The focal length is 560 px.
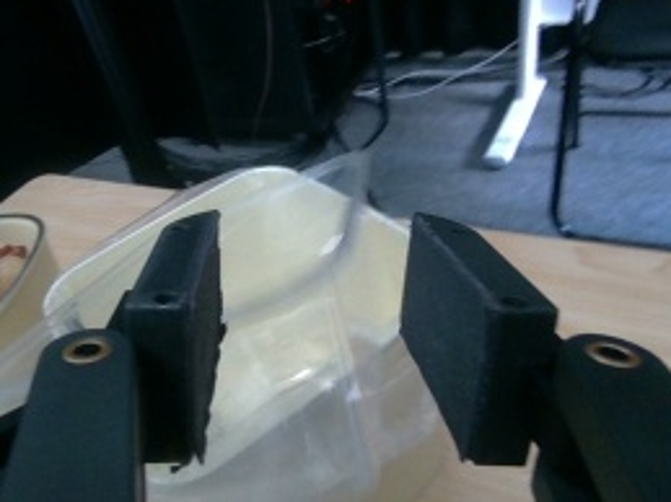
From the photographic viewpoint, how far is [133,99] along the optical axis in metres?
1.530

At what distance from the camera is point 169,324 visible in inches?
2.81

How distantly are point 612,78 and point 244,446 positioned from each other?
1935 millimetres

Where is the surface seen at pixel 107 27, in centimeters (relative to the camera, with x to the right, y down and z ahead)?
(-59.8, -59.1, 139.4)

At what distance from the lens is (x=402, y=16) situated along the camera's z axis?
6.856 ft

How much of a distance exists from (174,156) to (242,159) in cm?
21.4

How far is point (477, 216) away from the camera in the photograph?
1.441 m

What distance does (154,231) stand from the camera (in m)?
0.304

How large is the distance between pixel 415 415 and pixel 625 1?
121.2cm

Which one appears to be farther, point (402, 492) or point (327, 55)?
point (327, 55)

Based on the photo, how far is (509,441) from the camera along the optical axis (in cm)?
8.4

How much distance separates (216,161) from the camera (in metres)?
1.712

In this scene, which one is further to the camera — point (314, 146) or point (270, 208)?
point (314, 146)

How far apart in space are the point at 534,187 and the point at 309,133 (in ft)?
2.199

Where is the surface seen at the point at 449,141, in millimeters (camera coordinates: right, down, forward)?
(333, -330, 1732)

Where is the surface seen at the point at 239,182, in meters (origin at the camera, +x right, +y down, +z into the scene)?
(-0.057, -0.040, 0.325)

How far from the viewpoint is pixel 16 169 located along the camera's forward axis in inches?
55.94

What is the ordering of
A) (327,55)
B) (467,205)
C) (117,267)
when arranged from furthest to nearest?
(327,55)
(467,205)
(117,267)

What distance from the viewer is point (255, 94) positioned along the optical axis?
163.1 cm

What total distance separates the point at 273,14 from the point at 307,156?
1.581 ft

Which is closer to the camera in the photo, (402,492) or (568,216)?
(402,492)

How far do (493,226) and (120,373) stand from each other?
4.589ft

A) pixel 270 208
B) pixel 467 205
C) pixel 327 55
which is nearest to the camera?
pixel 270 208
